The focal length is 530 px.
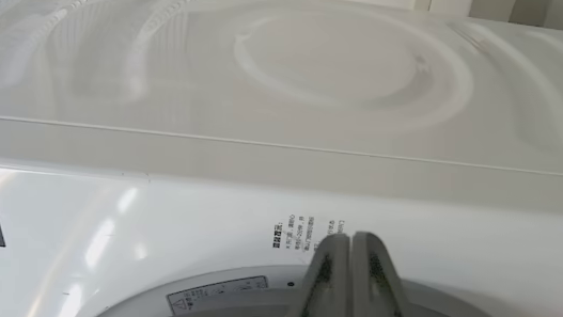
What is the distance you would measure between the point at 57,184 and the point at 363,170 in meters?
0.191

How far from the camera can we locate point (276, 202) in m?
0.333

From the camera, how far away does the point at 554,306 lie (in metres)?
0.378

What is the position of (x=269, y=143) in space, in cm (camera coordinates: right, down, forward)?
(-0.7, -1.0, 36.4)

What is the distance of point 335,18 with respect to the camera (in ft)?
1.877

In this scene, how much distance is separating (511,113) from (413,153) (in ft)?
0.381

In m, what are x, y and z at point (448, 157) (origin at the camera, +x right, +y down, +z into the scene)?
(0.121, -0.001, 0.364)

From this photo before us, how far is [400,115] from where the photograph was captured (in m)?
0.405

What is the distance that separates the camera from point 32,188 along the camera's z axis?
32.6cm

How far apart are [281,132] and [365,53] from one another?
0.171 metres

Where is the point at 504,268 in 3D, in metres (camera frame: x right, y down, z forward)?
(0.162, 0.080, 0.361)

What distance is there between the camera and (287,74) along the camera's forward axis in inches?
17.69

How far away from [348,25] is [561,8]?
633mm

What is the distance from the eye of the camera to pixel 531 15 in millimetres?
1012

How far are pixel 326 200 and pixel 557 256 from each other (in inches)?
6.90

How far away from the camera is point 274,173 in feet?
1.122

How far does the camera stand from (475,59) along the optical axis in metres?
0.508
